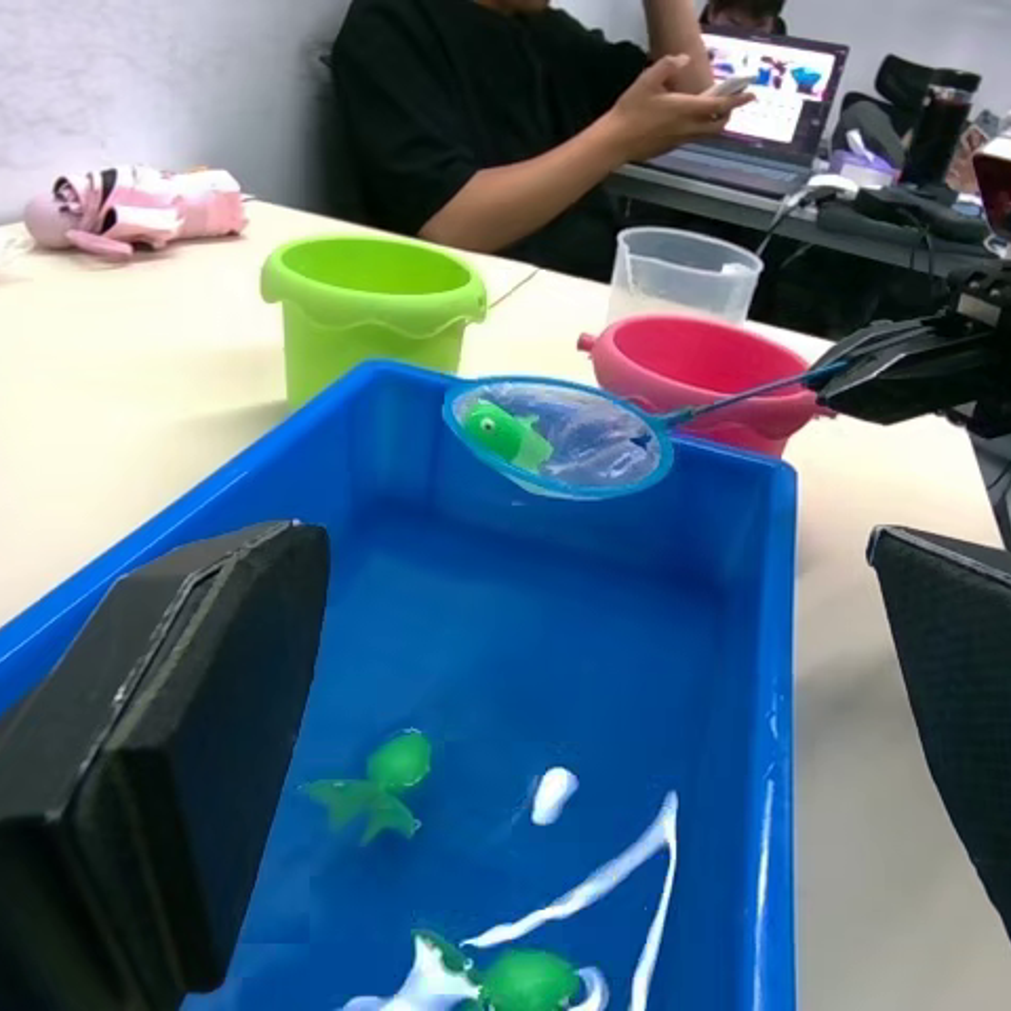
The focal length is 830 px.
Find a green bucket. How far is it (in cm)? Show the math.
Location: (361, 295)
Endpoints: (284, 327), (481, 282)
Apparent size = √((481 − 284)² + (327 − 282)²) = 202 px
Physical size ≈ 10.4 cm
Distance = focal length × physical size / apparent size = 830 × 10.4 / 202 = 42.7 cm
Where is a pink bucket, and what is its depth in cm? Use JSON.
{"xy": [698, 352], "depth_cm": 46.0}
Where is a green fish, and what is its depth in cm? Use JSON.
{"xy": [502, 432], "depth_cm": 27.7}
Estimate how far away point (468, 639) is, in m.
0.318
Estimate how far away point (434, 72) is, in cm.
91.5
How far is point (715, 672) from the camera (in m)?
0.315
